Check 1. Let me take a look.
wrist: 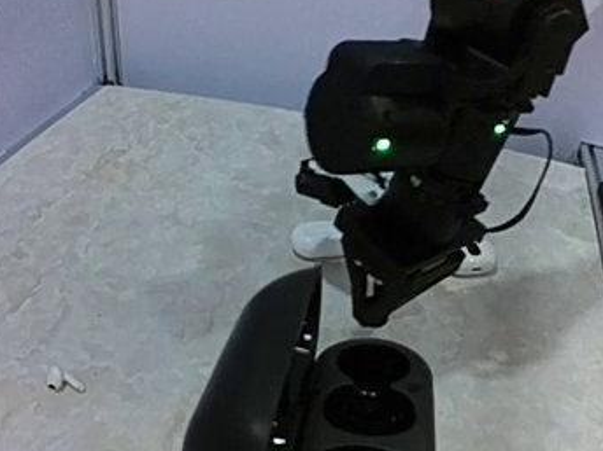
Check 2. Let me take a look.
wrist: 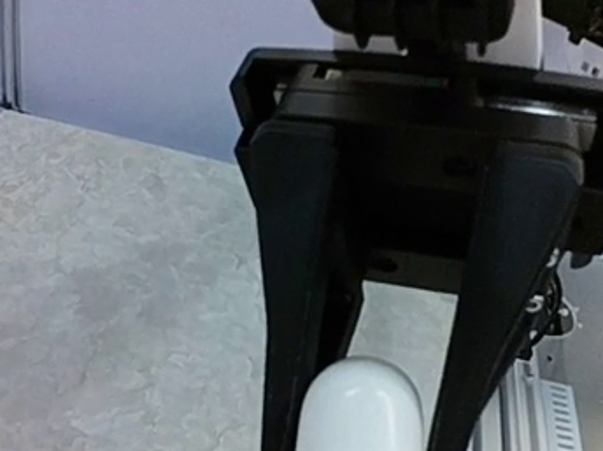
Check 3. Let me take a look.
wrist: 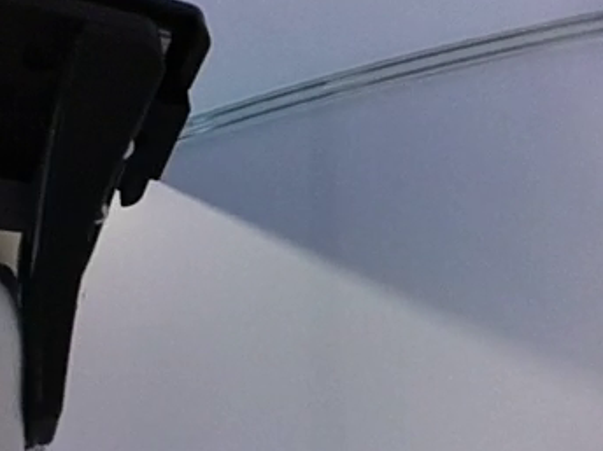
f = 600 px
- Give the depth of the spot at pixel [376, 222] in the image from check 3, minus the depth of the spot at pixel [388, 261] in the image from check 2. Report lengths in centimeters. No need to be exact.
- 63 cm
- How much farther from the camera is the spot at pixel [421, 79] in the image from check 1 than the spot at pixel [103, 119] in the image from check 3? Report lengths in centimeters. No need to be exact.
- 19 cm
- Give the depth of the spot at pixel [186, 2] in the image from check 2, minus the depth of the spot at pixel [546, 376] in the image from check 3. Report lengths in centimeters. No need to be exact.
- 18 cm
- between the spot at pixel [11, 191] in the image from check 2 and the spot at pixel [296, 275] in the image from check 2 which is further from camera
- the spot at pixel [11, 191] in the image from check 2
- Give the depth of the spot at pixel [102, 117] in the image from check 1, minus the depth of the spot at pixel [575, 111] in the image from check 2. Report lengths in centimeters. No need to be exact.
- 66 cm
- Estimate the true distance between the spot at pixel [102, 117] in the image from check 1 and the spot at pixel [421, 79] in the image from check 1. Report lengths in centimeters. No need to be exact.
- 59 cm
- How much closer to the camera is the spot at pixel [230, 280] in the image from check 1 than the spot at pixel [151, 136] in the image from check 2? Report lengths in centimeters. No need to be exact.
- 38 cm
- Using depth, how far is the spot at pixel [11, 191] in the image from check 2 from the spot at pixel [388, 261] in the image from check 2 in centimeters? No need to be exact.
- 65 cm
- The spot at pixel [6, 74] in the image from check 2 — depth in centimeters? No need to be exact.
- 87 cm
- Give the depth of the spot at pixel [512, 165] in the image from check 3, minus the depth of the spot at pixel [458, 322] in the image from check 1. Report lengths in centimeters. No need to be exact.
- 27 cm
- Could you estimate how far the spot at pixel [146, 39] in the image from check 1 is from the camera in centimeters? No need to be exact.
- 88 cm
